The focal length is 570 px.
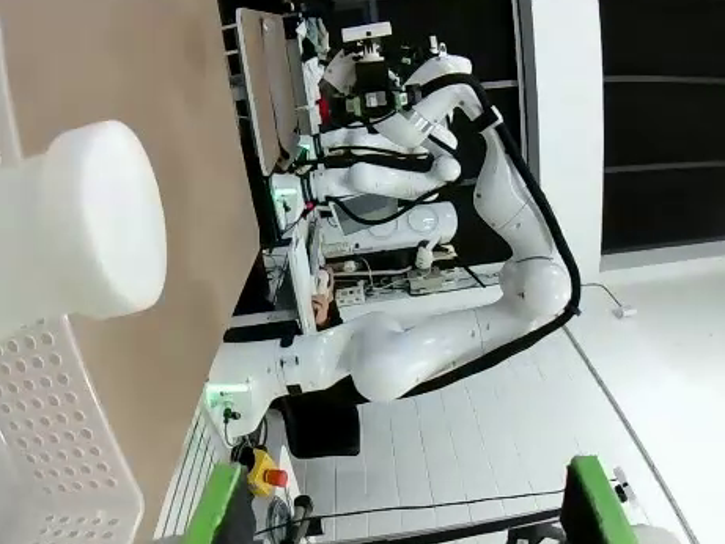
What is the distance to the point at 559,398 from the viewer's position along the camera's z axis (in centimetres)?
373.9

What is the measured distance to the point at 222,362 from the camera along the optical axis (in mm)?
1051

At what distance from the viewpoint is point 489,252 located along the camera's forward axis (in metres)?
5.41

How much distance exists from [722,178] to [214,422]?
5524 mm

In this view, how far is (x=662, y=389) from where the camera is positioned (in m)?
3.60

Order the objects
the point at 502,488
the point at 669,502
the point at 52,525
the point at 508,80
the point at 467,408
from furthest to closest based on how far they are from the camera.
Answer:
the point at 508,80
the point at 467,408
the point at 502,488
the point at 669,502
the point at 52,525

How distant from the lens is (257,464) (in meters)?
1.12

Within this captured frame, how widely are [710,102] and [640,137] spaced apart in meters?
0.84

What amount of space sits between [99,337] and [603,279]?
5241mm

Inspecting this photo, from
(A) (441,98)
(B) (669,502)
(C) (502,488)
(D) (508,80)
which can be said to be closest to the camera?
(A) (441,98)

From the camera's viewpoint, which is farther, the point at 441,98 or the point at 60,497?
the point at 441,98

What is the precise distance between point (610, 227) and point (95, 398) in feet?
17.37

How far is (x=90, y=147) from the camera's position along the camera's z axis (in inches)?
5.10

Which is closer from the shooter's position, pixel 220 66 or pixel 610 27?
pixel 220 66

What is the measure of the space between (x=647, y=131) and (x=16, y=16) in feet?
16.88

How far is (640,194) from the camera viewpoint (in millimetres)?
4824

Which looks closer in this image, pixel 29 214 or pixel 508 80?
pixel 29 214

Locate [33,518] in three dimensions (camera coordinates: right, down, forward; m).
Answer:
(-0.208, 0.147, 0.289)

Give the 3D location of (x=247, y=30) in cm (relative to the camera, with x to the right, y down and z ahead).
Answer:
(-41.2, -85.1, 186.1)

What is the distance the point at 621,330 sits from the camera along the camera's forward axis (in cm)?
430.0

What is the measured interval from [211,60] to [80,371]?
77.9 centimetres

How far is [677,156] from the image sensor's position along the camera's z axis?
4.66m

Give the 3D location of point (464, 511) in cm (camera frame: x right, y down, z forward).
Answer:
(57.6, 137.6, 303.1)
